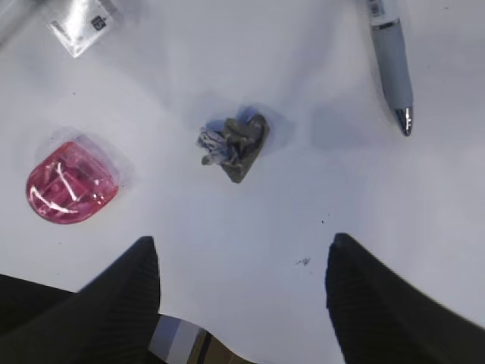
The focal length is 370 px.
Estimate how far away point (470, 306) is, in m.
0.24
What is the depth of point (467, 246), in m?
0.22
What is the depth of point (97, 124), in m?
0.19
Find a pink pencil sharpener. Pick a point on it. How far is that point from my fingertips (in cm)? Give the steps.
Where the fingertips would meet: pixel (240, 245), depth ≈ 12.1 cm
Pink pencil sharpener: pixel (70, 183), depth ≈ 18.7 cm
Ahead = object depth - fingertip depth = 18.7 - 12.1 = 6.6 cm
Right of the fingertips ≈ -8.5 cm
Down from the fingertips ≈ -1.8 cm
Distance = √(ahead² + right² + down²) = √(6.6² + (-8.5)² + (-1.8)²) = 10.9 cm
